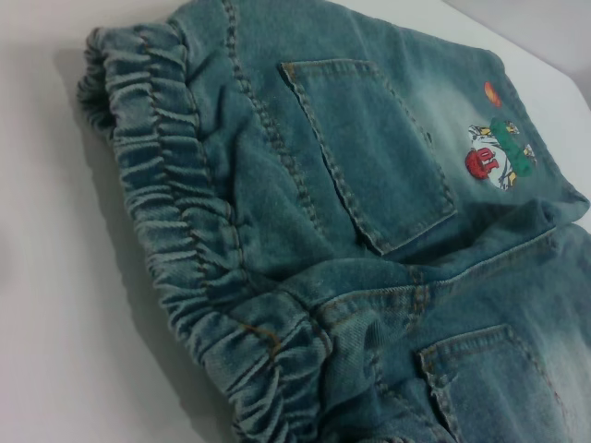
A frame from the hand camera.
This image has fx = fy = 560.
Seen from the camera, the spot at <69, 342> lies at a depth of 18.6 cm.
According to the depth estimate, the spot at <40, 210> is 19.8 cm from the camera.
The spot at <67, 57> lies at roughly 23.4 cm from the camera.
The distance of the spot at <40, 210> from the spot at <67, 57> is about 7.3 cm.
